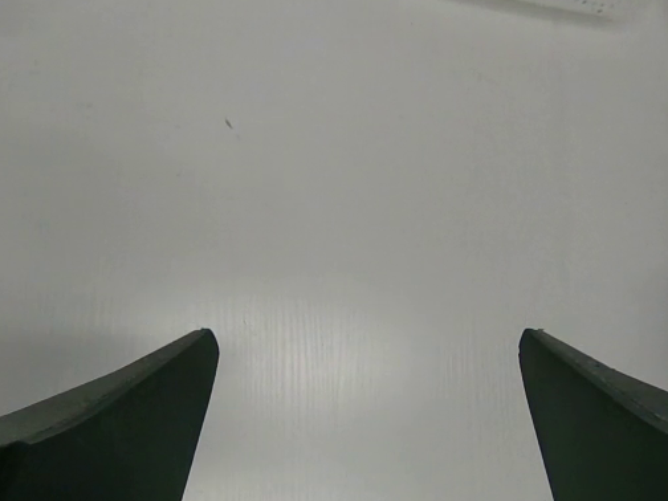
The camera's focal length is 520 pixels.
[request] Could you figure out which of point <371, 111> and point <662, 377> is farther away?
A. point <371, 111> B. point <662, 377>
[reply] B.
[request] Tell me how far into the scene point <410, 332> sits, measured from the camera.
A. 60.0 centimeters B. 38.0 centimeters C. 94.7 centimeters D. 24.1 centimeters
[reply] B.
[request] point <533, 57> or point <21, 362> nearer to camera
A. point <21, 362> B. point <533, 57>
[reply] A.
